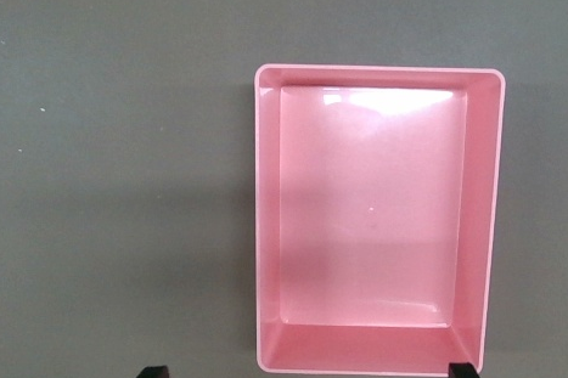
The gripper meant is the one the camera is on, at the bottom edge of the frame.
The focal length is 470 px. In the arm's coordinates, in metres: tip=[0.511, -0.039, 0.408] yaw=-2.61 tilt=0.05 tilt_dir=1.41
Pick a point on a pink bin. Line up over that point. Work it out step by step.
Pink bin: at (377, 157)
Going straight down, the gripper lands at: (340, 197)
Offset right in the image ~ 0.045 m
Offset up in the image ~ 0.048 m
Image right, in the arm's axes = (cos(yaw), sin(yaw)) = (cos(-2.61), sin(-2.61)) = (-0.862, -0.507)
Image up, in the arm's axes = (-sin(yaw), cos(yaw)) = (0.507, -0.862)
Move = offset right * image right + offset up * image up = 0.045 * (-0.862, -0.507) + 0.048 * (0.507, -0.862) = (-0.014, -0.064) m
Target = tip + move = (0.511, -0.039) + (-0.014, -0.064) = (0.497, -0.103) m
Length of the move = sqrt((-0.014)**2 + (-0.064)**2) = 0.066 m
Lined up before moving (within 0.02 m)? 0.066 >= 0.02, so no
